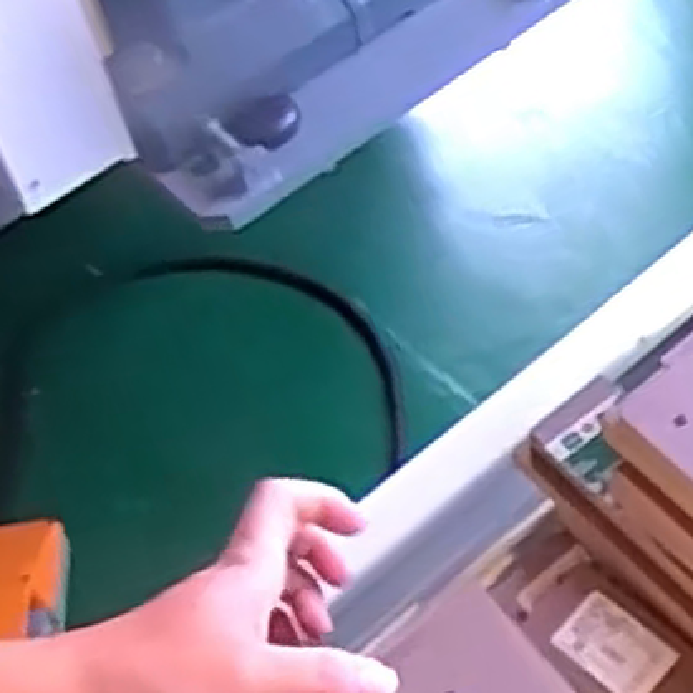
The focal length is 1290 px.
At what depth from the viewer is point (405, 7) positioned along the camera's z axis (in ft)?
4.08

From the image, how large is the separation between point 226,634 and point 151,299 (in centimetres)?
137.0

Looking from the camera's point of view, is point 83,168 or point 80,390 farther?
point 80,390

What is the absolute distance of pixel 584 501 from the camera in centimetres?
73.9

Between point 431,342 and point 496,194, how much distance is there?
26.4 cm

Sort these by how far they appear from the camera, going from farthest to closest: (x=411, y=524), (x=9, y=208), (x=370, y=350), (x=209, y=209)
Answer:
(x=370, y=350) → (x=9, y=208) → (x=209, y=209) → (x=411, y=524)

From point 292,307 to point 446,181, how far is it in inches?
10.78

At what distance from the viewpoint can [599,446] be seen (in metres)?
0.75

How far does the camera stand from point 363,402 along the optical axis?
5.745ft

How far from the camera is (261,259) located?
1802 millimetres

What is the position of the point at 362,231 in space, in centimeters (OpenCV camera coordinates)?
(2.2, -15.7, 174.7)

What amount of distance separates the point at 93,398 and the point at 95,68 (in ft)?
3.00

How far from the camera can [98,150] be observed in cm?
108.3

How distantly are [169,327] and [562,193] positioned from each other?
1.902 feet

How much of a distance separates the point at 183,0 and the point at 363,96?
0.18 meters

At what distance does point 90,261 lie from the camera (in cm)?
186.3

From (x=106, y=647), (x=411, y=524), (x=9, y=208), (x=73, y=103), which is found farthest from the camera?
(x=9, y=208)

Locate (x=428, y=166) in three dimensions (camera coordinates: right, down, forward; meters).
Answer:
(0.112, -0.246, 1.746)

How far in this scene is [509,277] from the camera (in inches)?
67.07

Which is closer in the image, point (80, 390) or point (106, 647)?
point (106, 647)

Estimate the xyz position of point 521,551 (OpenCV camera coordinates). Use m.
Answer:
(0.116, 0.135, 0.850)

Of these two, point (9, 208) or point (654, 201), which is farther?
point (654, 201)

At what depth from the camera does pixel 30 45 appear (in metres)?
0.99
